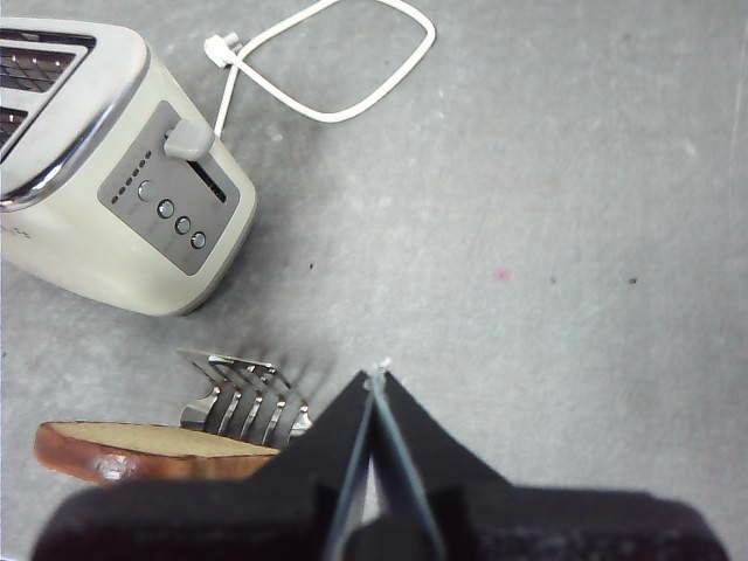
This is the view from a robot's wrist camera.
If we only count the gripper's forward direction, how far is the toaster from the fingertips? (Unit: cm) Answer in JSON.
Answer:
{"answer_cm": 22.4}
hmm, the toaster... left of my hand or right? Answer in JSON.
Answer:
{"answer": "left"}
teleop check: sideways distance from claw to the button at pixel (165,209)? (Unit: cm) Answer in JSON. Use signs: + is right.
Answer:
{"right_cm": -15.2}
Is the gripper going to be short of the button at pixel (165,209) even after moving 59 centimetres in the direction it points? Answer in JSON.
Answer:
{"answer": false}
